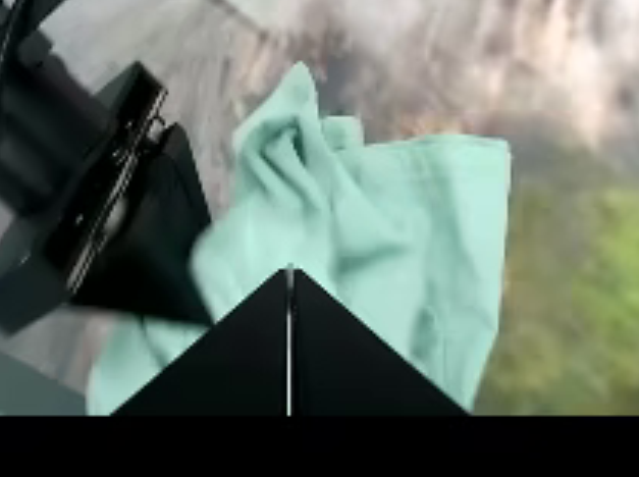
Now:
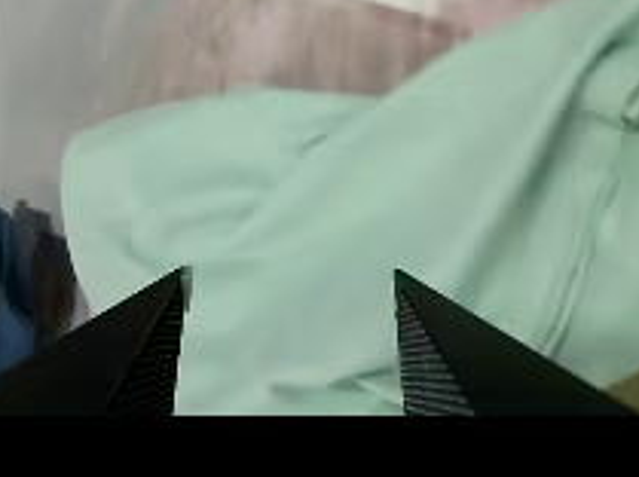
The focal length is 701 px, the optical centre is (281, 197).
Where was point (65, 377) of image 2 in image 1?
on the gripper
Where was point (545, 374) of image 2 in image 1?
on the gripper
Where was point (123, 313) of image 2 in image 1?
on the gripper
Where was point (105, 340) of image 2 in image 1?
on the gripper
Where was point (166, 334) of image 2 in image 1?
on the gripper
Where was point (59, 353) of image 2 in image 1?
on the gripper
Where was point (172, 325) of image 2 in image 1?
on the gripper
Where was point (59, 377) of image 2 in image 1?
on the gripper
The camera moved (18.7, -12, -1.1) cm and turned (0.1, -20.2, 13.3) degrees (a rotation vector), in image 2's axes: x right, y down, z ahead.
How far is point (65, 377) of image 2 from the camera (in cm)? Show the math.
Match in image 1: it moves with the camera, so can't triangulate
Depth by eye ~ 13.1 cm
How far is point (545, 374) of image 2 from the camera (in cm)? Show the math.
Match in image 1: it moves with the camera, so can't triangulate
Depth by eye ~ 13.5 cm
